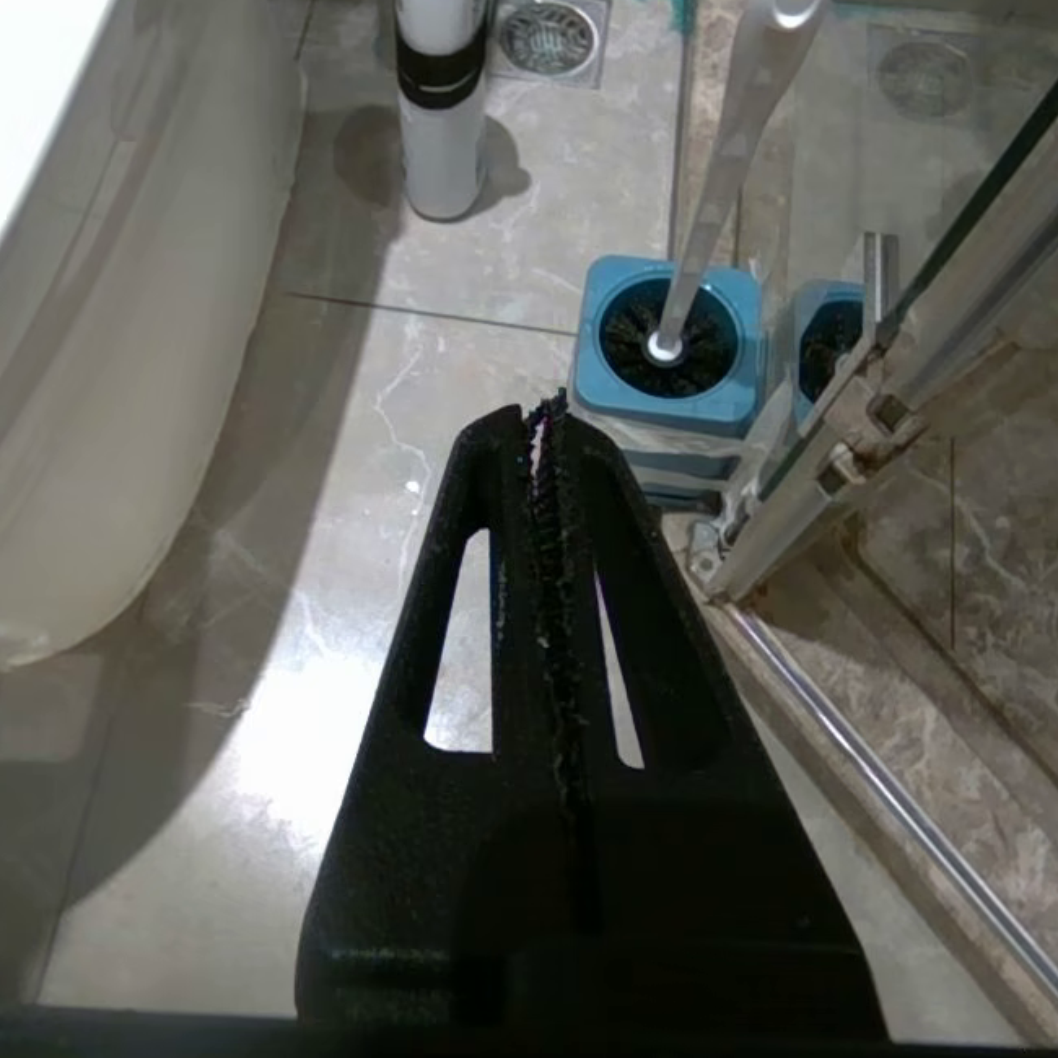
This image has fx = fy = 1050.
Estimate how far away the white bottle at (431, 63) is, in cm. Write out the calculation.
Actual size ≈ 5.6 cm
Edge pixels: (397, 63), (484, 63)
Apparent size = 484 - 397 = 87 px
Depth = focal length * actual size / apparent size = 1050 * 5.6 / 87 = 67.6 cm
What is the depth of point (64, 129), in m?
0.373
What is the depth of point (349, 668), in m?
0.701
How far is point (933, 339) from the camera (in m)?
0.364
